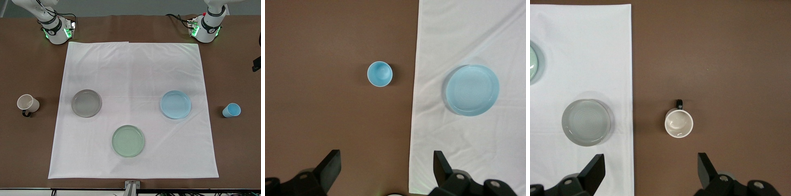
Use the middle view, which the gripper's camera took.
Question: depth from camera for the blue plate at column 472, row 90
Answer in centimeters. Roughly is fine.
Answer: 56 centimeters.

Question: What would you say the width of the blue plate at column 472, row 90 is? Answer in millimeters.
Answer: 198 millimeters.

